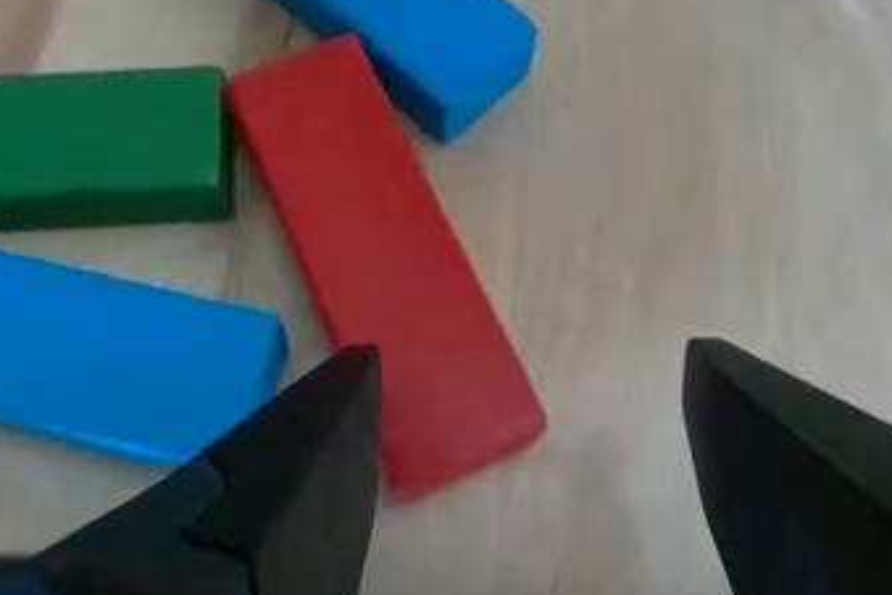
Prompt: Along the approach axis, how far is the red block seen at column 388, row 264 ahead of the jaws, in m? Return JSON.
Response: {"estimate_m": 0.028}

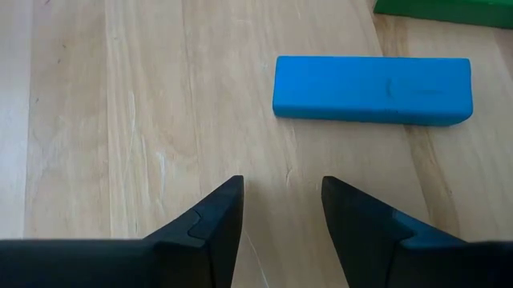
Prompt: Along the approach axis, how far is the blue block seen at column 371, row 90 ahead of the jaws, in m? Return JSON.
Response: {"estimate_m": 0.008}

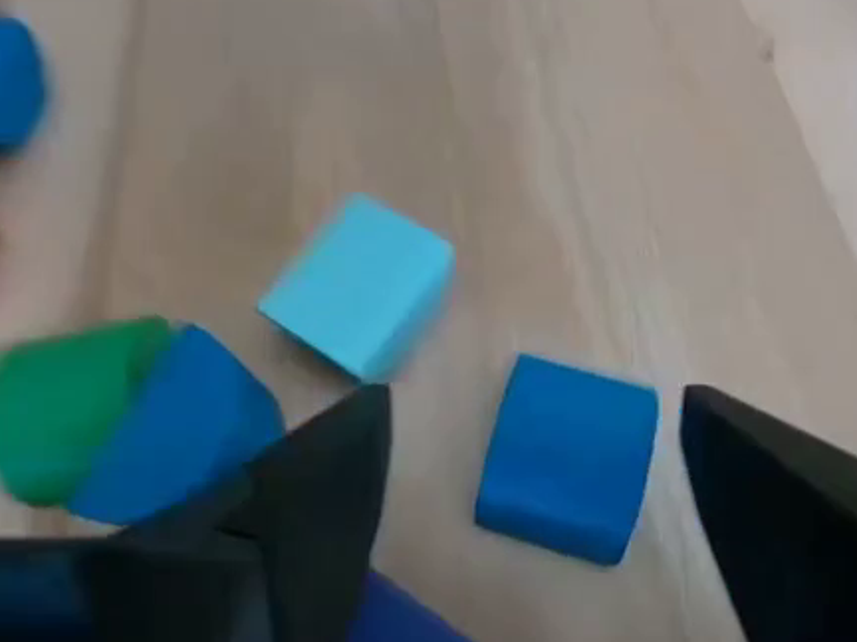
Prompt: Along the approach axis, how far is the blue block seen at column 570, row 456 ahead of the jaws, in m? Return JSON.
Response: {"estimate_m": 0.012}

